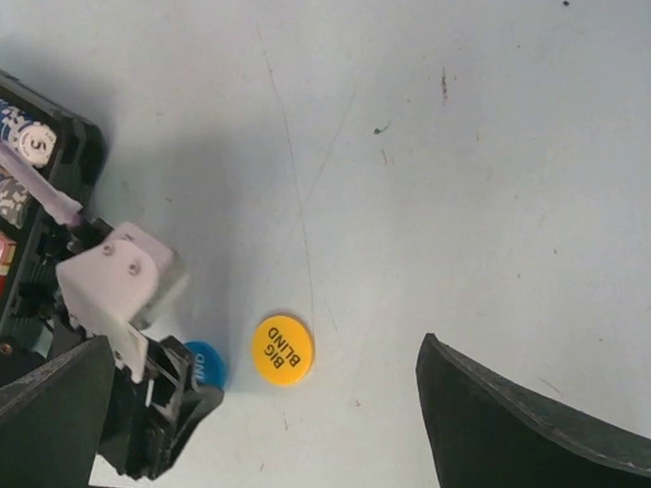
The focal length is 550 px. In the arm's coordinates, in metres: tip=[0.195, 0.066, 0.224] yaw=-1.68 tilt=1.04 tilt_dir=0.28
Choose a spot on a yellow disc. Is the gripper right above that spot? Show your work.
Yellow disc: at (284, 351)
Going straight down, the gripper lands at: (457, 324)
Gap right in the image ~ -0.119 m
Gap up in the image ~ -0.022 m
Image right, in the arm's axes = (cos(yaw), sin(yaw)) = (cos(-1.68), sin(-1.68)) = (-0.109, -0.994)
Image up, in the arm's axes = (-sin(yaw), cos(yaw)) = (0.994, -0.109)
Move = gap right * image right + gap up * image up = -0.119 * (-0.109, -0.994) + (-0.022) * (0.994, -0.109) = (-0.009, 0.121) m
New position = tip + move = (0.195, 0.066) + (-0.009, 0.121) = (0.186, 0.187) m
Length of the move = sqrt((-0.009)**2 + 0.121**2) = 0.121 m
Lined up (within 0.02 m)? 0.121 >= 0.02, so no
